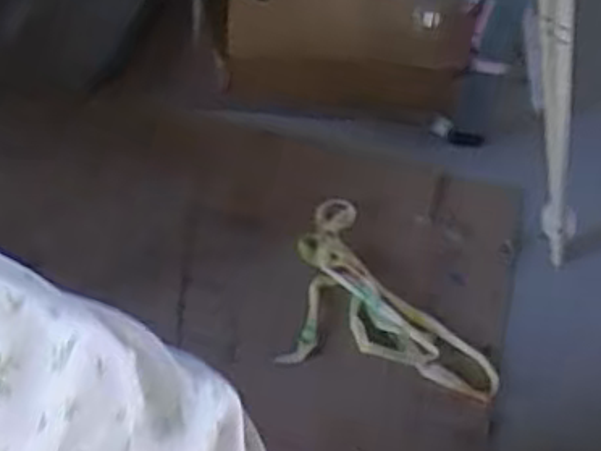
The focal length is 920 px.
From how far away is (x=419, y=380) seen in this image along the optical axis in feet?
4.67

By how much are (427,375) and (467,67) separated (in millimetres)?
682

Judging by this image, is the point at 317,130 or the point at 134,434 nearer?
the point at 134,434

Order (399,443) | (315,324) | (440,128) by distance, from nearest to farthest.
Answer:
1. (399,443)
2. (315,324)
3. (440,128)

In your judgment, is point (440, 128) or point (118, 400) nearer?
point (118, 400)

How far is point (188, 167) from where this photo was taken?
1826 millimetres

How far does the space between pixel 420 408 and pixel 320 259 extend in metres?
0.35

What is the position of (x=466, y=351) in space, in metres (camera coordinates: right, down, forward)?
(0.252, 0.193, 1.436)

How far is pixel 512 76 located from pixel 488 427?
76.6cm

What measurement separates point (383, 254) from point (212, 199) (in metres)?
0.35

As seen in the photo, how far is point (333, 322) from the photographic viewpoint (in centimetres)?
151.2

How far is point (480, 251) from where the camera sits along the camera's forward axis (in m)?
1.69

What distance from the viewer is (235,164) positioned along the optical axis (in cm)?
176.7

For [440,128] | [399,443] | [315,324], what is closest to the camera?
[399,443]

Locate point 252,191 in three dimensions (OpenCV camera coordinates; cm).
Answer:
(-9.1, -6.5, 174.6)

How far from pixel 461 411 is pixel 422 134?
0.71 meters

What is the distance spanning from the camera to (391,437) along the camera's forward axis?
125.6cm

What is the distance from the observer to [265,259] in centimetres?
171.3

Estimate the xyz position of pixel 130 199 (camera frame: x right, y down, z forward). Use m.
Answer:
(-0.350, -0.053, 1.863)

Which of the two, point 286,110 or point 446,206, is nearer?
point 446,206

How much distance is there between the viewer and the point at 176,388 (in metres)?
0.39

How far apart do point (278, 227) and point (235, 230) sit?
3.67 inches

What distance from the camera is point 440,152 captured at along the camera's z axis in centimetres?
188.9
